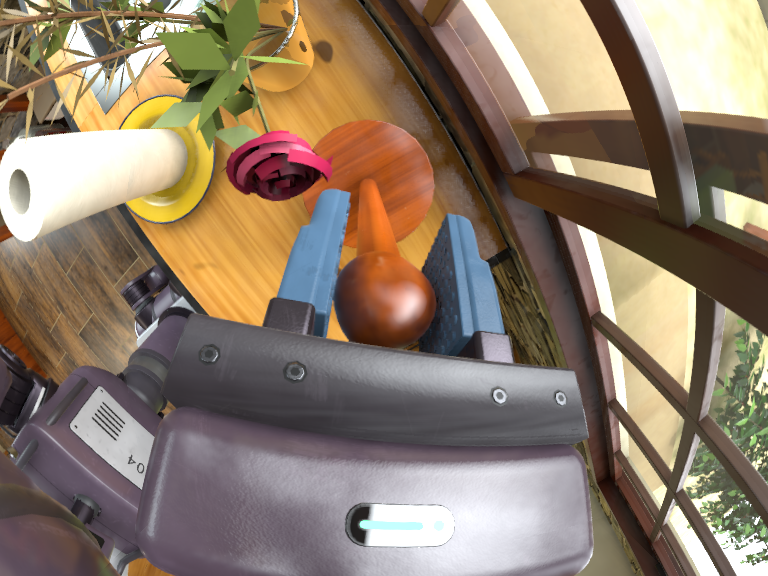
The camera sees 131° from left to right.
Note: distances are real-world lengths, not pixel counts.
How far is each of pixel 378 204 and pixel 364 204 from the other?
0.035ft

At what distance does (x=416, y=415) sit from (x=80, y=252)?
84.26 inches

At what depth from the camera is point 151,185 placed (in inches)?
13.59

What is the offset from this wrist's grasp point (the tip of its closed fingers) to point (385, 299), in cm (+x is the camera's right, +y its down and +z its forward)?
(-0.1, 2.2, -3.4)

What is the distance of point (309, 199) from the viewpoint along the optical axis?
1.295 feet

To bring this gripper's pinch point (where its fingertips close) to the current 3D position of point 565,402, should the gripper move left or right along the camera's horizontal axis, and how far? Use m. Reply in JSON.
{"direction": "right", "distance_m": 0.042}

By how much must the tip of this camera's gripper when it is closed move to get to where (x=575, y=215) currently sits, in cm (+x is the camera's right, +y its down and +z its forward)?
(16.2, -4.3, 12.0)

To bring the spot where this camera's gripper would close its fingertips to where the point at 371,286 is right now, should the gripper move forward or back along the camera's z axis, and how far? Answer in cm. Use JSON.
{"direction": "back", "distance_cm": 3.2}

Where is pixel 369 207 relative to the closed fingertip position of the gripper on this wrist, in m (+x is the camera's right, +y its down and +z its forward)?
(-0.011, -0.034, 0.084)

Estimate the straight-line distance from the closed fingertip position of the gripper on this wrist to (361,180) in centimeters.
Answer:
28.4

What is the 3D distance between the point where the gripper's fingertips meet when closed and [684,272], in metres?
0.17

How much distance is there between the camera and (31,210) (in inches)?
6.58

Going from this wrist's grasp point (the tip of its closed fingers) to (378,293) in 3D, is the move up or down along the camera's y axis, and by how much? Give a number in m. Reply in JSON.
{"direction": "down", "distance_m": 0.021}

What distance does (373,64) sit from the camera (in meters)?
0.39

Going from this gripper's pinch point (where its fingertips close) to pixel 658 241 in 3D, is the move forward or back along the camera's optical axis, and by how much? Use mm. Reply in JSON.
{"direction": "forward", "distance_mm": 23}

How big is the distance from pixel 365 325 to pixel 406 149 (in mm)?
334

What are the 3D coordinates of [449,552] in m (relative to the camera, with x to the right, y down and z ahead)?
(0.011, 0.046, 0.045)

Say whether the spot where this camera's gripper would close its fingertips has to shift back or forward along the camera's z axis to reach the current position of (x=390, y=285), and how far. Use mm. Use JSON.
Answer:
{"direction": "back", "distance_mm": 32}

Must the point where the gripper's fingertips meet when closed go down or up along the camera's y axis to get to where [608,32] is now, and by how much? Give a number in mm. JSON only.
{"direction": "up", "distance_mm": 99}

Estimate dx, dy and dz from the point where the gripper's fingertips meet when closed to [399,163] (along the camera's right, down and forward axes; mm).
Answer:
(17, -130, 254)
